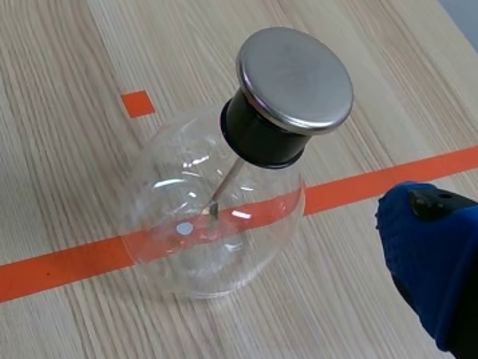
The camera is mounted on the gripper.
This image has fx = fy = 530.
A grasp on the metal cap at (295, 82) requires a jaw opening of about 5.0 cm.
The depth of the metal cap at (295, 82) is 20.8 cm.
